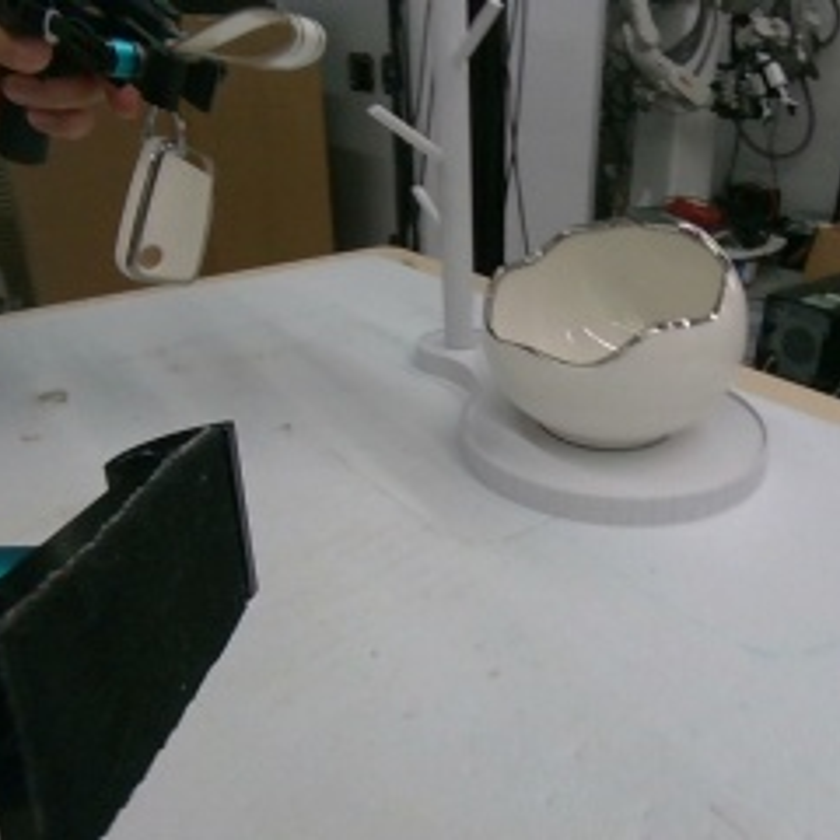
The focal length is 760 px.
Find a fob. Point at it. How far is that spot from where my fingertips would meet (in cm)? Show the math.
Where the fingertips would meet: at (587, 463), depth ≈ 11.2 cm
Fob: at (162, 211), depth ≈ 34.4 cm
Forward = object depth - fingertip depth = 34.4 - 11.2 = 23.2 cm
Right of the fingertips ≈ -17.5 cm
Down from the fingertips ≈ -10.1 cm
Total distance = √(forward² + right² + down²) = √(23.2² + (-17.5)² + (-10.1)²) = 30.8 cm
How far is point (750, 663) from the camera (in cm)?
27.4
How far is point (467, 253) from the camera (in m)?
0.49
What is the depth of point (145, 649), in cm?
7.1
